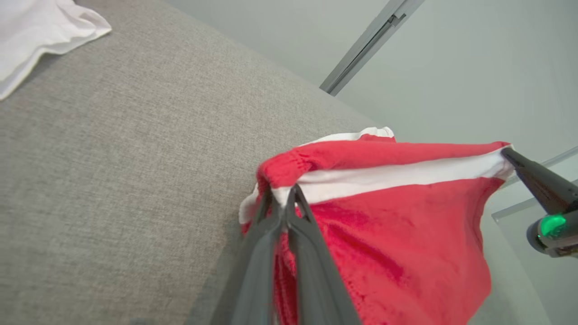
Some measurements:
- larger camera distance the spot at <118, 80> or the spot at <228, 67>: The spot at <228, 67>.
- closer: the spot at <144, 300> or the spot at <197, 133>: The spot at <144, 300>.
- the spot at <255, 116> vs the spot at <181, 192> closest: The spot at <181, 192>.
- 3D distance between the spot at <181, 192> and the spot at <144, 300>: 54mm.
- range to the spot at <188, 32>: 228mm.
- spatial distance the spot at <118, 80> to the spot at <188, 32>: 122mm.
